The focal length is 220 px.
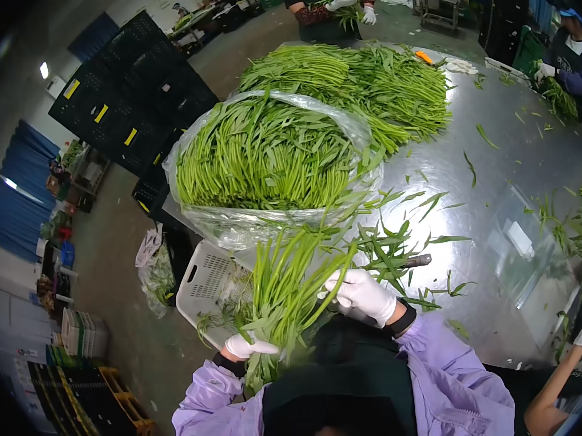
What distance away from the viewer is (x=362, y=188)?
636 mm

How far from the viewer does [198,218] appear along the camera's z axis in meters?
0.730

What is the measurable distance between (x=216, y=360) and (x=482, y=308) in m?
0.654

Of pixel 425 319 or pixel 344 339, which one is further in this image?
pixel 344 339

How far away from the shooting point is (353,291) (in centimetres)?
32.1

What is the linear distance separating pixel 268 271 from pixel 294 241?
71 mm

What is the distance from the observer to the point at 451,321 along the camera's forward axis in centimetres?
42.3

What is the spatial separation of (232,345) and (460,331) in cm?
55.0

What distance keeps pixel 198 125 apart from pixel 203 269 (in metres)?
0.797

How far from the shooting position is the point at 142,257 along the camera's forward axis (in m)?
1.608

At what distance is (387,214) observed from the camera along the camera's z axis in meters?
0.589

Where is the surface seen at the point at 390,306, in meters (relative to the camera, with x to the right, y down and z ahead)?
(0.156, 0.142, 0.308)

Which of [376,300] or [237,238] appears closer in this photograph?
[376,300]

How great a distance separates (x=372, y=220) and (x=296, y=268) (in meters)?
0.345

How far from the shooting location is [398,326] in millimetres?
307

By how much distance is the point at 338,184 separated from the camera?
0.655m

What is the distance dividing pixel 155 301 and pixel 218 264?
79.1 cm

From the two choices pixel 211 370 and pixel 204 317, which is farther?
pixel 204 317

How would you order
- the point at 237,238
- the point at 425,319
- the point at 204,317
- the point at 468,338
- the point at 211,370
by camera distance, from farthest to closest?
1. the point at 204,317
2. the point at 237,238
3. the point at 468,338
4. the point at 211,370
5. the point at 425,319

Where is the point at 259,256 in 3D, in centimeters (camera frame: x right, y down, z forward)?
(-5.9, 7.3, 41.3)

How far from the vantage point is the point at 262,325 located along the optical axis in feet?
1.095

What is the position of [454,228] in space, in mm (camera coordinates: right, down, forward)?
(453, 31, 501)

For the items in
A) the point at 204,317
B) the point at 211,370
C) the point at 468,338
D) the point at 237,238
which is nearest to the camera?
the point at 211,370
